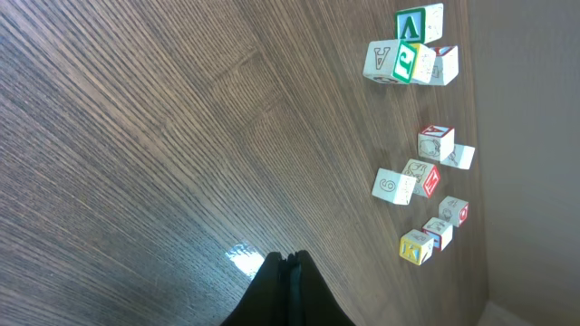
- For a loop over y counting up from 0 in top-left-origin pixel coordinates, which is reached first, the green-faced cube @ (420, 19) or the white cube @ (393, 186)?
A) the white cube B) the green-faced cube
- B
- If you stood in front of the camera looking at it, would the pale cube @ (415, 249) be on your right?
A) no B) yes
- A
